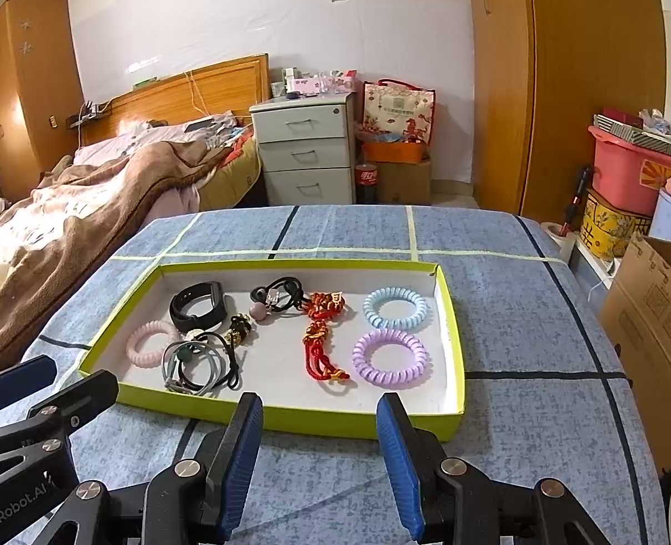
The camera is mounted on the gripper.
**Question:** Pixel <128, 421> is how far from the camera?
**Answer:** Its depth is about 200 mm.

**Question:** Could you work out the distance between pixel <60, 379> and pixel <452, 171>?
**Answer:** 1893 mm or so.

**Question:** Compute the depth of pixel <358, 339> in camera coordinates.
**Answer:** Roughly 259 mm.

